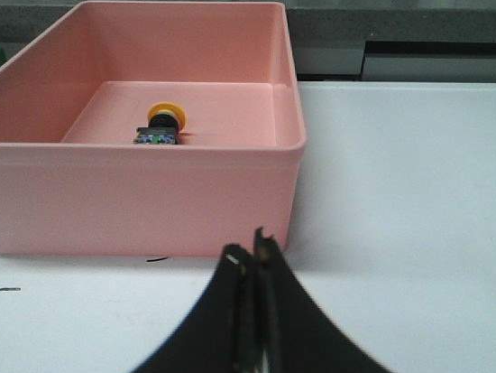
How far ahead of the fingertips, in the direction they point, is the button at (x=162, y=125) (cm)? About 31.0cm.
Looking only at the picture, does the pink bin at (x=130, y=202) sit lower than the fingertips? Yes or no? No.
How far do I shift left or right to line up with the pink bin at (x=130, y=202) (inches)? 3.1in to the left.
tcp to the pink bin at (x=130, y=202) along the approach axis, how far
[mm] About 163mm.
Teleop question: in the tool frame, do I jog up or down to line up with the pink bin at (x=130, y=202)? Down.
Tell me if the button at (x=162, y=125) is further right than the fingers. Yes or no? No.
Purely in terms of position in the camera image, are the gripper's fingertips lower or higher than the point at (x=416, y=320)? Higher.
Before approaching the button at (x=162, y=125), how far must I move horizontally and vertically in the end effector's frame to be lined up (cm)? 8.3cm to the left, then 5.2cm down.
